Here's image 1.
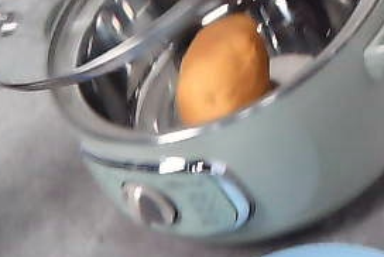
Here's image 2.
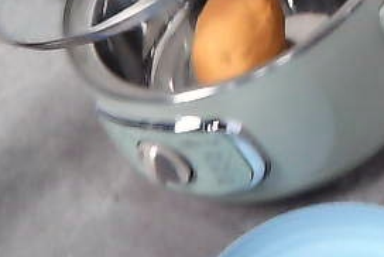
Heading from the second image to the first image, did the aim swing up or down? up
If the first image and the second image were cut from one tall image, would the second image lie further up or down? down
